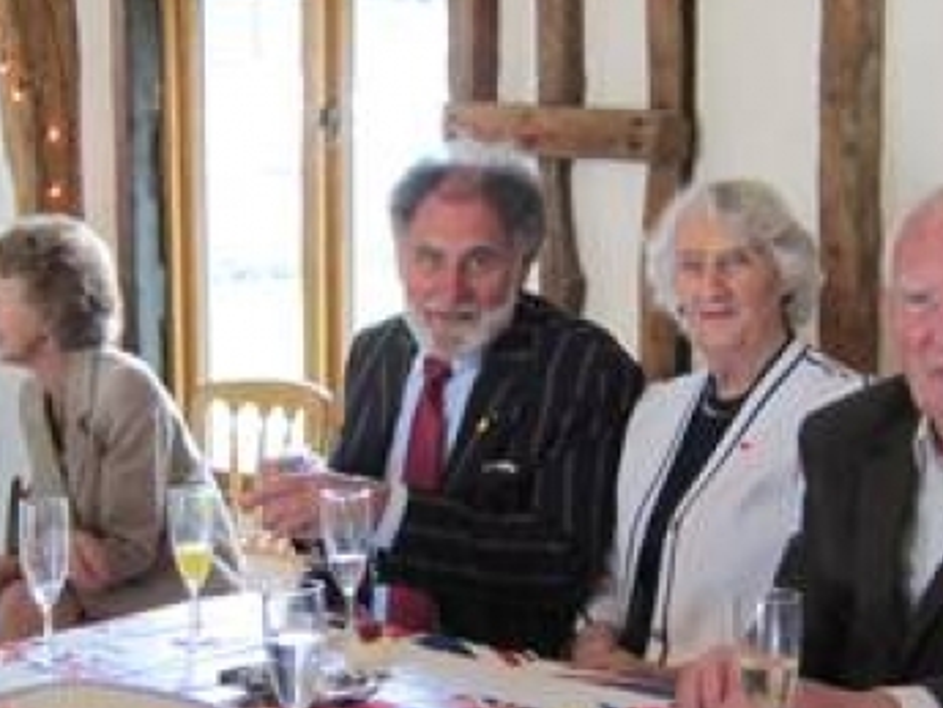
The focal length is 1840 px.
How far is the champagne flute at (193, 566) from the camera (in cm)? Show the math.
Edge pixels: (192, 480), (192, 650)
Real size ~ 21.8 cm
Size in pixels = 650 - 480 = 170 px
Distance = focal length * real size / size in pixels = 1840 * 21.8 / 170 = 236.0 cm
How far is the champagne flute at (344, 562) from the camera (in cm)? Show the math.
Edge pixels: (351, 477), (351, 630)
Real size ~ 19.0 cm
Size in pixels = 630 - 477 = 153 px
Distance = focal length * real size / size in pixels = 1840 * 19.0 / 153 = 228.5 cm
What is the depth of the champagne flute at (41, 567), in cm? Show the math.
Edge pixels: (50, 495), (50, 657)
Real size ~ 20.4 cm
Size in pixels = 657 - 495 = 162 px
Distance = focal length * real size / size in pixels = 1840 * 20.4 / 162 = 231.7 cm
